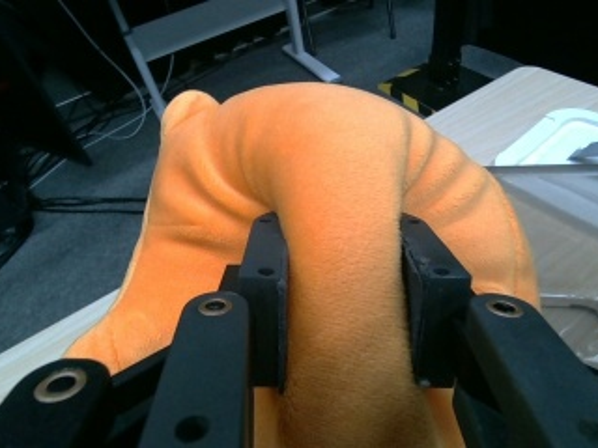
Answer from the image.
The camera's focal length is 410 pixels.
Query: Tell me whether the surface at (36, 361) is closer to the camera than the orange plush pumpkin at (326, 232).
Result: No
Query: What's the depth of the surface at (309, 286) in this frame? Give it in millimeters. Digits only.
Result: 85
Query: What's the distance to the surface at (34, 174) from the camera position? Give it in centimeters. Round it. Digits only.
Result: 178
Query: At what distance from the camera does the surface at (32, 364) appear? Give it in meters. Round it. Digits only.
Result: 0.38
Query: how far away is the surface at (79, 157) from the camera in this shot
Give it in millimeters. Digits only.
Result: 1520
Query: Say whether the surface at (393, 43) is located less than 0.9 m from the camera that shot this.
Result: No
